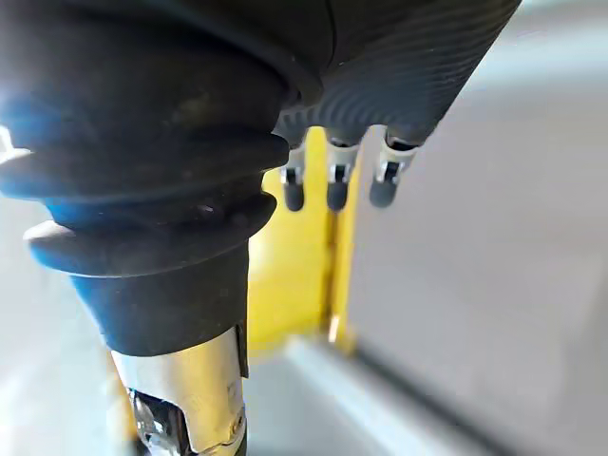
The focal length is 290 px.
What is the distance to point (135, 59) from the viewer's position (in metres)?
0.041

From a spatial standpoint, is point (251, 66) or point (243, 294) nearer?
point (251, 66)

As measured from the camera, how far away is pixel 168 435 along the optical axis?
0.263 feet

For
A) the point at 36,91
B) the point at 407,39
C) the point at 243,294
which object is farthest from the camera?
the point at 243,294

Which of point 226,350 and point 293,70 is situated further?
point 226,350

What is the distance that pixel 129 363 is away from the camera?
2.86 inches

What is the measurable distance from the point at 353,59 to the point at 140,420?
111mm

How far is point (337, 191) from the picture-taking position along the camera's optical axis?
19.1 cm

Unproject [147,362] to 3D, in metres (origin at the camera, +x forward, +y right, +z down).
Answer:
(0.072, -0.037, 0.030)

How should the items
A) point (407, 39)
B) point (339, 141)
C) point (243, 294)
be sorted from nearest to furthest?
point (407, 39) → point (243, 294) → point (339, 141)

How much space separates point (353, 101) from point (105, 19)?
64mm

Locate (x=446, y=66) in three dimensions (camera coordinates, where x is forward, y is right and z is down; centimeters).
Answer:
(7.1, 3.7, -4.3)

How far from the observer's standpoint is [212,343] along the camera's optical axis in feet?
0.244

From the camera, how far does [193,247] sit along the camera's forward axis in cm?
5.8

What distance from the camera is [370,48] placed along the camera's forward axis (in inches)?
2.52

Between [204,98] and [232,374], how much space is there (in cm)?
7.2

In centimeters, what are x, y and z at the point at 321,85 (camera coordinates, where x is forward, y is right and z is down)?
(6.3, 0.5, -3.4)

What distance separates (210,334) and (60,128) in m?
0.053

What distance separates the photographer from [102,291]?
6.4 cm

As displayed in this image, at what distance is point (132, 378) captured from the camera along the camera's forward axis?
0.245 ft

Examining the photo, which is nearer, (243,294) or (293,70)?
(293,70)

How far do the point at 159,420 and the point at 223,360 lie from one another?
0.94 inches

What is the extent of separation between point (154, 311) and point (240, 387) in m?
0.042
